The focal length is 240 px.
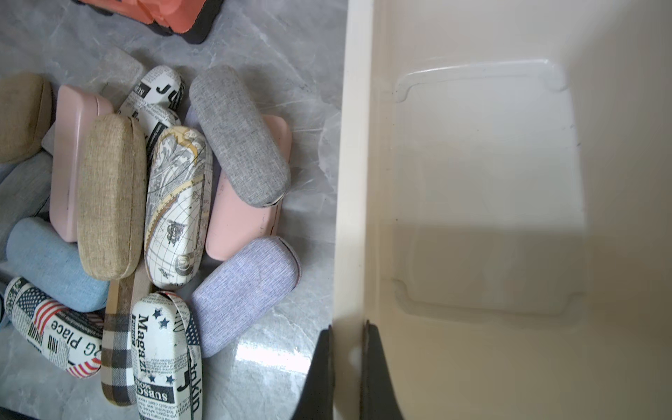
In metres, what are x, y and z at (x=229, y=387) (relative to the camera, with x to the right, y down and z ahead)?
(-0.117, 0.186, 0.262)

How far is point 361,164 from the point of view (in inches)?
3.99

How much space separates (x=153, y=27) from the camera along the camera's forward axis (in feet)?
1.093

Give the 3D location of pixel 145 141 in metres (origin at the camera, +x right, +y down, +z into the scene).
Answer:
(-0.210, -0.071, 0.262)

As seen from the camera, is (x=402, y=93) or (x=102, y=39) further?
(x=102, y=39)

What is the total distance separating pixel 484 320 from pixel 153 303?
319 mm

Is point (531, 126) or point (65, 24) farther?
point (65, 24)

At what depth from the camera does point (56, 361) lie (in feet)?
0.870

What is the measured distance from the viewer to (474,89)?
0.263m

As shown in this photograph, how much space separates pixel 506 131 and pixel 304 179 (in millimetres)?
229

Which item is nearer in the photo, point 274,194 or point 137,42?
point 274,194

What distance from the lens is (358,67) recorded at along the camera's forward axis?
0.108 meters

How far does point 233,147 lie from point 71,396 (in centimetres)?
35.1

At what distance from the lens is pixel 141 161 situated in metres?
0.247

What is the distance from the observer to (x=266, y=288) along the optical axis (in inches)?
8.64

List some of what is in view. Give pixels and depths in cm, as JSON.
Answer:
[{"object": "map-print case", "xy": [178, 208], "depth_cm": 23.3}]

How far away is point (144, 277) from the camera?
26.2cm

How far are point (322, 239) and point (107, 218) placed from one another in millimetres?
214
